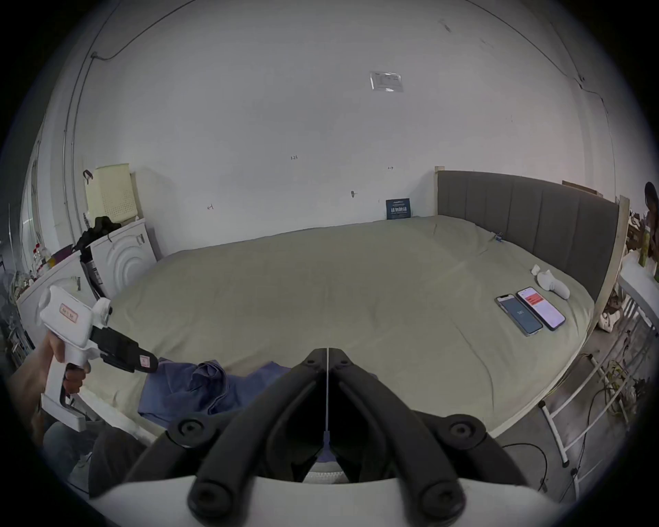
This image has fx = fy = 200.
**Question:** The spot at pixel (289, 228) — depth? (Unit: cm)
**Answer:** 127.5 cm.

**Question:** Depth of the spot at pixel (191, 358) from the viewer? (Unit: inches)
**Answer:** 12.9 in.

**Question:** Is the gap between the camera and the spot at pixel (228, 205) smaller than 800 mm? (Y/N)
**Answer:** N.

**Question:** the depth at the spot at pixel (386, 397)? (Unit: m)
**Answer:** 0.061 m.

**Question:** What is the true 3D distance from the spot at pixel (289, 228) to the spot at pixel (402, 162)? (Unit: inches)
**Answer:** 35.1 in.

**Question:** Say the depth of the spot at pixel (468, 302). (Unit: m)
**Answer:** 0.392 m.

